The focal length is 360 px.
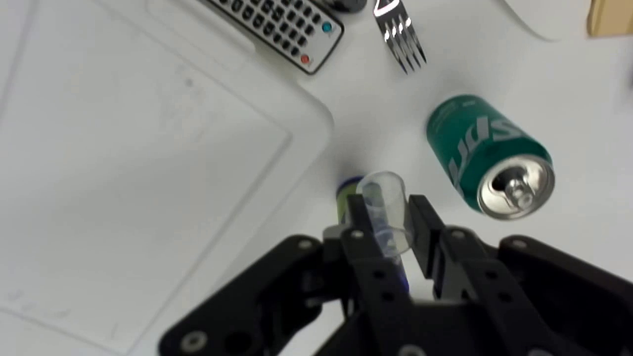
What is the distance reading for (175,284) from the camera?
294 mm

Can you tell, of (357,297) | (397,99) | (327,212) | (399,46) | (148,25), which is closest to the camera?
(357,297)

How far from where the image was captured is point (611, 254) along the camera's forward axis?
0.440 m

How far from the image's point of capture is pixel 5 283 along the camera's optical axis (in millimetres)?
292

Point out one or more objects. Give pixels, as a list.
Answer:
- clear cap [386, 220]

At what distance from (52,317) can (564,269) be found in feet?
1.237

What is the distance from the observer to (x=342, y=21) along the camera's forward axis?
0.997 feet

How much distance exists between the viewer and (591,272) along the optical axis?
10.5 cm

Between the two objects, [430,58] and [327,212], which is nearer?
[430,58]

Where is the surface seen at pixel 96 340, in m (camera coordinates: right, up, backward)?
(-0.200, -0.145, -0.326)

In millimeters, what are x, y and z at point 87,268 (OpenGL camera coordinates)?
(-184, -70, -287)

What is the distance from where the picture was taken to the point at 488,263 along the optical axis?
10.3 cm

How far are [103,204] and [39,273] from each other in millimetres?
95

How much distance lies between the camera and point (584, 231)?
42.1 cm

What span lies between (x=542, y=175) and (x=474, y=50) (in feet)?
0.435

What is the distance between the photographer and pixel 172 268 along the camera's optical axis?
0.286 m

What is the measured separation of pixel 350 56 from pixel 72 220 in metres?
0.254

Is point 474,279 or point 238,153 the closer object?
point 474,279
